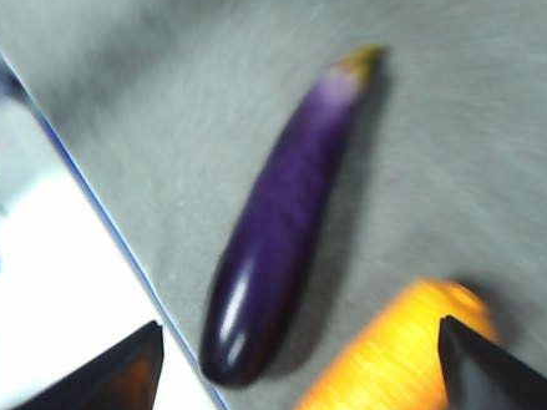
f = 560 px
Does the purple eggplant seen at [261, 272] lie left or right of the jaws? -> left
What distance along the pointing axis separates the jaws from the purple eggplant? -> 13.3 centimetres
